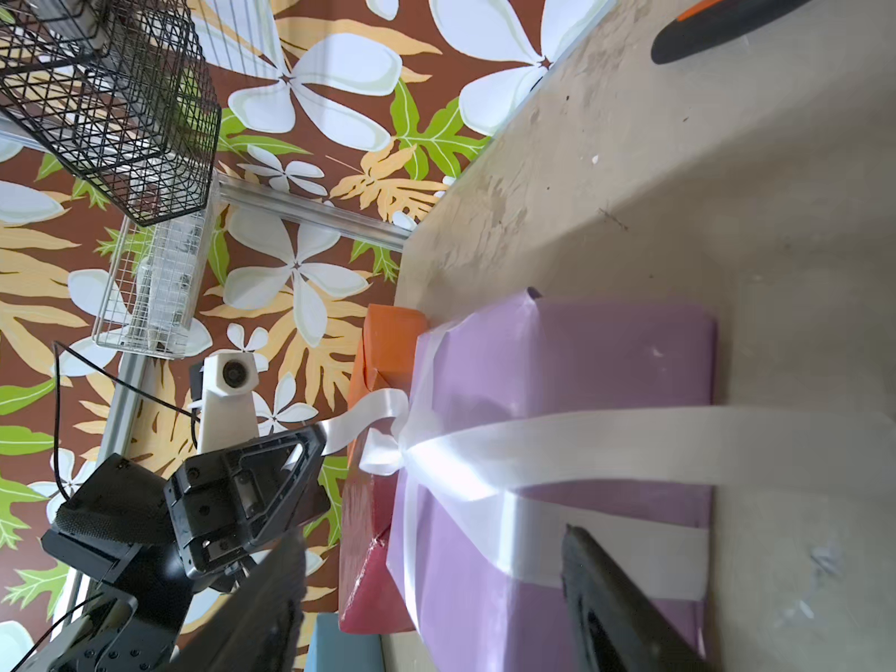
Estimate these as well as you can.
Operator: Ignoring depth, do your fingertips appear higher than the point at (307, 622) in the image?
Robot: Yes.
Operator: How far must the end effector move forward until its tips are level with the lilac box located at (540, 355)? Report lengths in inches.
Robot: 1.7 inches along the approach axis.
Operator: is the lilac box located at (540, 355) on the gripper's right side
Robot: yes
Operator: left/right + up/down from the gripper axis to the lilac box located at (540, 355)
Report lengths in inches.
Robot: Move 1.3 inches to the right and 1.1 inches up.
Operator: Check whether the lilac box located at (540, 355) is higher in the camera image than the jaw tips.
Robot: Yes.
